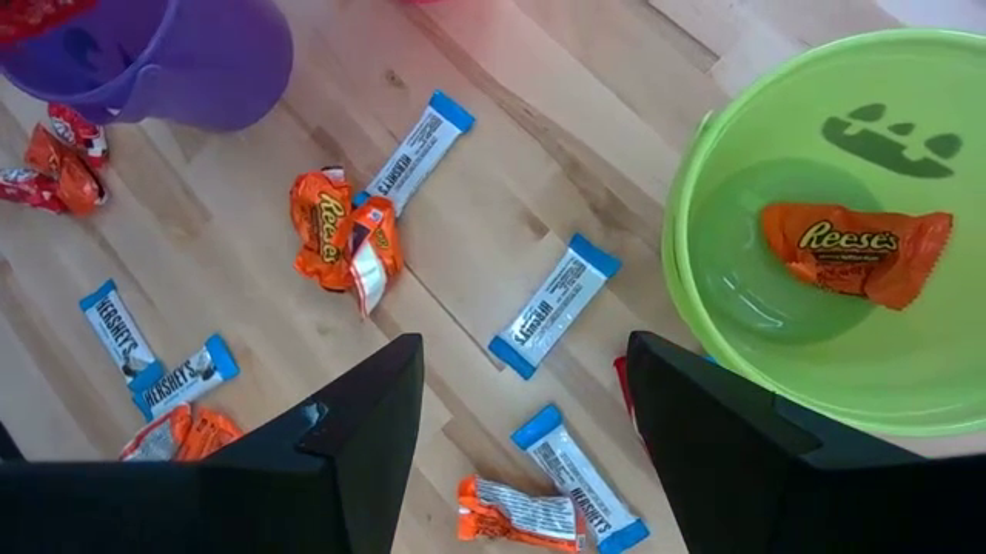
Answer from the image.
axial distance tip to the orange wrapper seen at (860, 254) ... 0.15 m
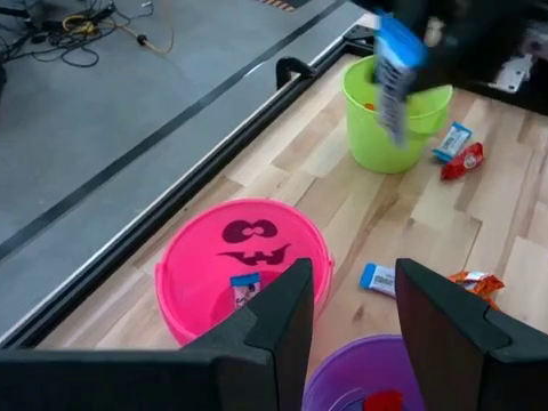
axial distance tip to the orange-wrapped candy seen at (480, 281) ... 0.26 m
